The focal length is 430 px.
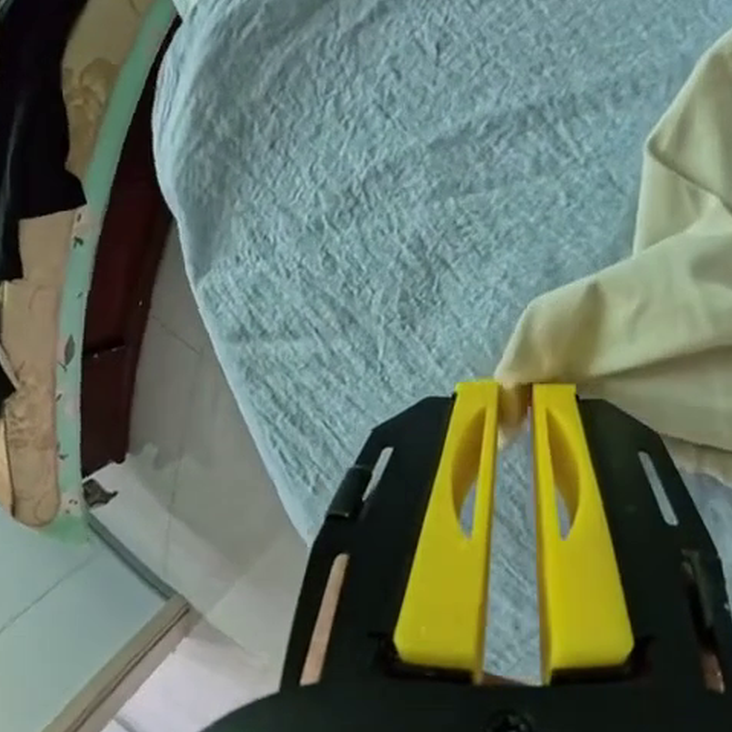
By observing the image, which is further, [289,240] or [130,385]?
[130,385]

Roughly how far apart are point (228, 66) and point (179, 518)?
2.262 m

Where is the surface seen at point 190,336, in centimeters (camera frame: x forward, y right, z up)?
(176.0, -72.9, 12.1)

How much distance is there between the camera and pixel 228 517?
1.944 meters

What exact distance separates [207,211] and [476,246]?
19.3 centimetres

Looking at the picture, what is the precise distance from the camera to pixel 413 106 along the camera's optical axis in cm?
22.8

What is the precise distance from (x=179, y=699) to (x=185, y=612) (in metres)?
1.232

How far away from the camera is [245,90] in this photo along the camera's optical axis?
26.0 centimetres

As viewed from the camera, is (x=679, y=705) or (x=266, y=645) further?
(x=266, y=645)

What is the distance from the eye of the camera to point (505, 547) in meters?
0.265

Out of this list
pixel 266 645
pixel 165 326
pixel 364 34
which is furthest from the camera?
pixel 266 645

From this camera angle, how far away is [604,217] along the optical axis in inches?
7.70

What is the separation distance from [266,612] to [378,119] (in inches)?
92.87

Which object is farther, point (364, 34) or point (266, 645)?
point (266, 645)

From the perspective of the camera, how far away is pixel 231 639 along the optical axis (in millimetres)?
2286

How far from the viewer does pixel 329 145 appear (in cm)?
25.4

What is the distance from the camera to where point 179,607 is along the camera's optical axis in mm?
2310

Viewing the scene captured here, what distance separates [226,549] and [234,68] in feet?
7.055

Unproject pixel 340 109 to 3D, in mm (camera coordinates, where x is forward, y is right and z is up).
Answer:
(247, -25, 156)

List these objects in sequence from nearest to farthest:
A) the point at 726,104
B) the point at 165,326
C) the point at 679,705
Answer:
1. the point at 679,705
2. the point at 726,104
3. the point at 165,326

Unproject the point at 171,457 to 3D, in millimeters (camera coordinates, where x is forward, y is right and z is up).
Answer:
(1994, -945, -407)

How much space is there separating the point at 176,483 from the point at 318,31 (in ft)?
7.050

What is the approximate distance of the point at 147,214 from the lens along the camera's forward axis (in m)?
1.545
